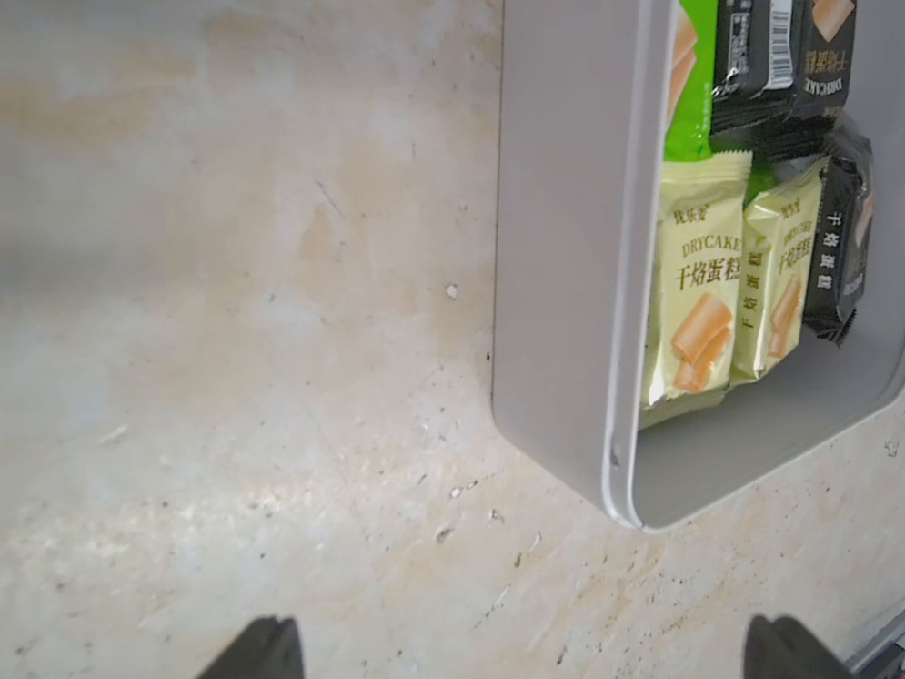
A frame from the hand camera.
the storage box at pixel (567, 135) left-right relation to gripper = Right
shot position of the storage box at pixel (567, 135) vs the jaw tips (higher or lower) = Higher
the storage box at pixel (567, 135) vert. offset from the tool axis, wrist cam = Up: 1.9 inches
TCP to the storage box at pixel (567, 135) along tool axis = 3.5 inches
